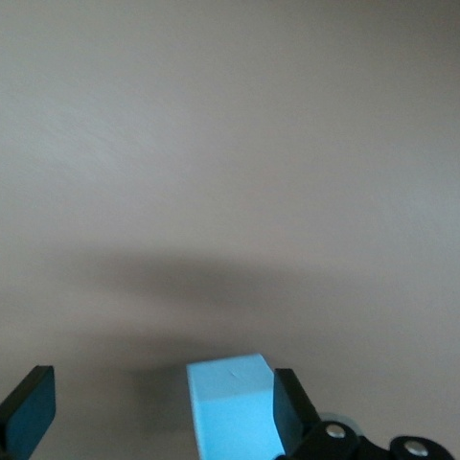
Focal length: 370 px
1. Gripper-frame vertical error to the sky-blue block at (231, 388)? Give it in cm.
4.8 cm down
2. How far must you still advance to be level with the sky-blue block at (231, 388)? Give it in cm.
7.9 cm
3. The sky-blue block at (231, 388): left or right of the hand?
right
